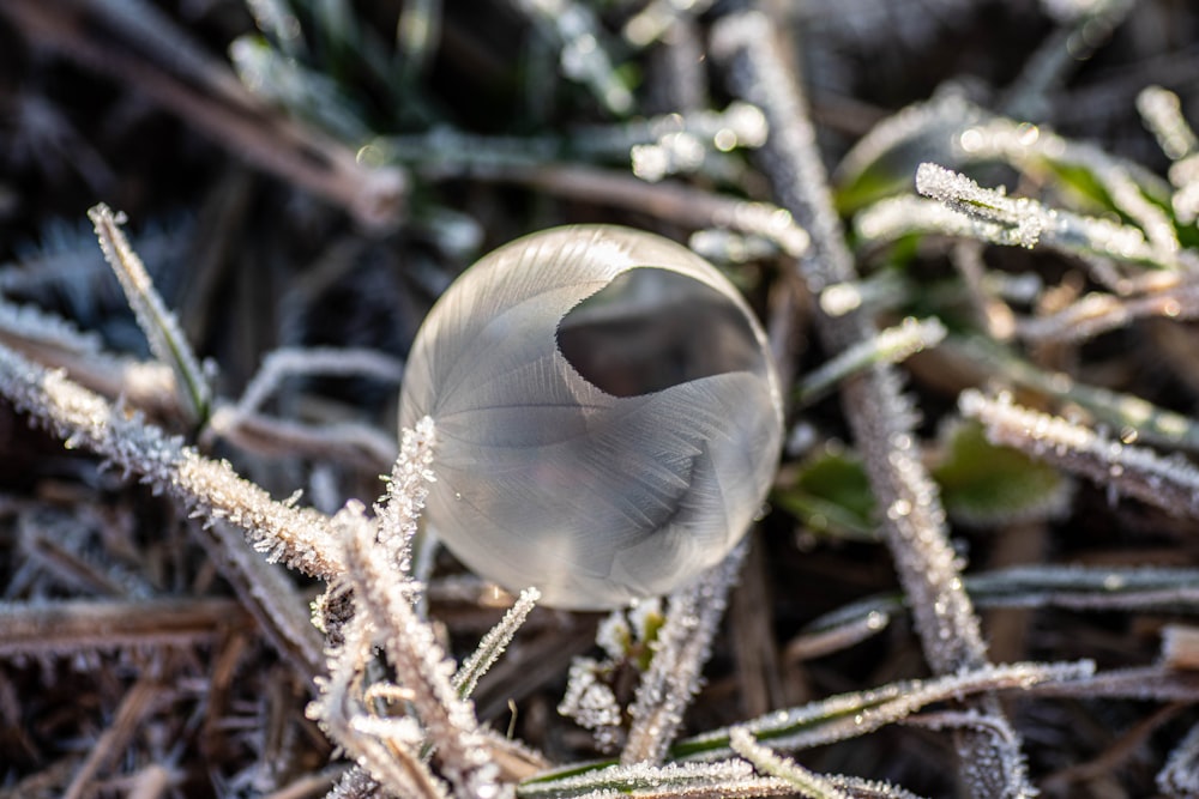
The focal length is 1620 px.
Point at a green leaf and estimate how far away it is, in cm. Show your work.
Location: (994, 480)
Endpoints: (943, 459), (1064, 508)
Size in the image = sqrt((1064 - 943)^2 + (508 - 459)^2) = 131 px
Actual size ≈ 1.3 cm
Distance = focal length * actual size / size in the image = 1620 * 1.3 / 131 = 16.1 cm
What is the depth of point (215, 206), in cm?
18.9
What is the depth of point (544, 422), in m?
0.13
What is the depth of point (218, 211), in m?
0.19
